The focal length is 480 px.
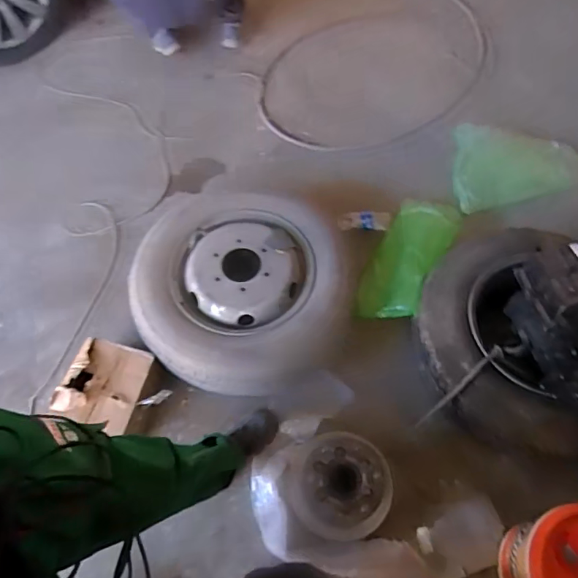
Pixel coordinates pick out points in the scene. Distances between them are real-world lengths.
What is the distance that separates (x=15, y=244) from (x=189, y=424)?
843mm

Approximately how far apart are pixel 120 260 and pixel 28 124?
706 mm

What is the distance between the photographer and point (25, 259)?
60.37 inches

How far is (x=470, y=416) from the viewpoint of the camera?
1.20 meters

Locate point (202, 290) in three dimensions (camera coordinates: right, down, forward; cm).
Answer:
(-23.2, 0.4, 127.4)

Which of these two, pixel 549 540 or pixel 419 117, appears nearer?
pixel 549 540

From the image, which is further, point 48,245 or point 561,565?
point 48,245

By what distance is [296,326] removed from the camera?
1.27 metres

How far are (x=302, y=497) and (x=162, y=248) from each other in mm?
765

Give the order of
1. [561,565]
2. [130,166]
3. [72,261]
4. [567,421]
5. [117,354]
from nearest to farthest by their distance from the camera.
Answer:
[561,565] < [567,421] < [117,354] < [72,261] < [130,166]

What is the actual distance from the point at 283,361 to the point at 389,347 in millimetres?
283

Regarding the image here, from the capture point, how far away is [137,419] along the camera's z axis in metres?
1.31

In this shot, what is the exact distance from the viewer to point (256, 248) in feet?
4.35

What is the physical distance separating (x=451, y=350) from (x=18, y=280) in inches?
51.09

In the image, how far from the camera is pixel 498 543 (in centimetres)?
113.6

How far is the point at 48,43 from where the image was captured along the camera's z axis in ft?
6.59

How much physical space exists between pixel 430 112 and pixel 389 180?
334 millimetres

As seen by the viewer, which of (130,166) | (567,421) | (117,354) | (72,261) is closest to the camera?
(567,421)

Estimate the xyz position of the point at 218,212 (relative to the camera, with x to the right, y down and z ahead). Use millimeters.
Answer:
(-208, -225, 1411)

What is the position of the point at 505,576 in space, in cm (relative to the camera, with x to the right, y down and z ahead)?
(50.2, 66.7, 109.8)

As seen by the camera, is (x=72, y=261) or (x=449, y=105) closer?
(x=72, y=261)

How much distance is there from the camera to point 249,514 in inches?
47.04

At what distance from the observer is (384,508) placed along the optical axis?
44.60 inches
